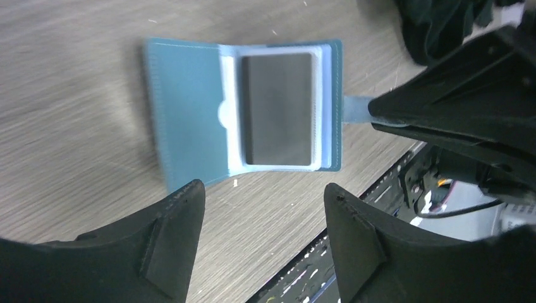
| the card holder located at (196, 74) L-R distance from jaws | 48 mm left |
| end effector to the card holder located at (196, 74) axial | 83 mm |
